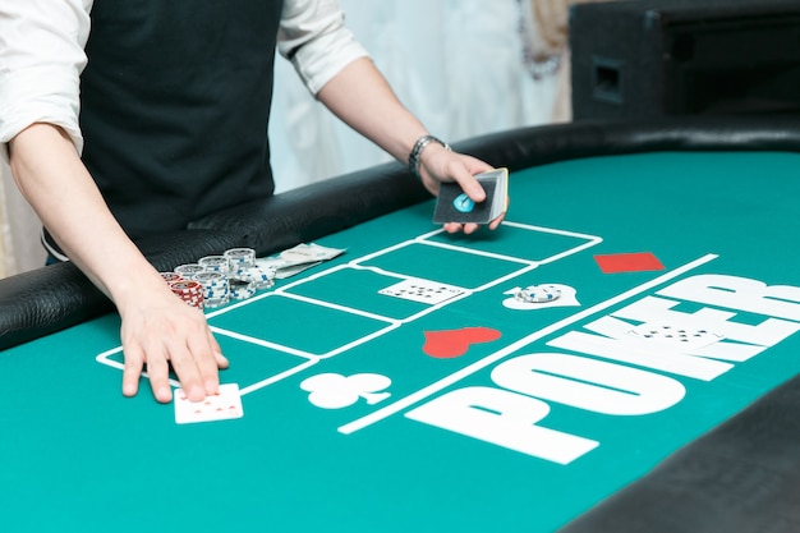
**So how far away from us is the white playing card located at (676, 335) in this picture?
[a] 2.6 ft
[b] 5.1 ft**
b

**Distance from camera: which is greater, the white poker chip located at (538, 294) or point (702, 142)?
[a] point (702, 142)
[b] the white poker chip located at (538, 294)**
a

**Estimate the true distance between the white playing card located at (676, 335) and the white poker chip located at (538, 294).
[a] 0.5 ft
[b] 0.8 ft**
a

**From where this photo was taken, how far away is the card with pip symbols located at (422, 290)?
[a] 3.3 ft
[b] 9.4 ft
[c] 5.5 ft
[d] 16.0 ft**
c

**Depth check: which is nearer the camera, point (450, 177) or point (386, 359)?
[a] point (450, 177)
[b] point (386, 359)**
b

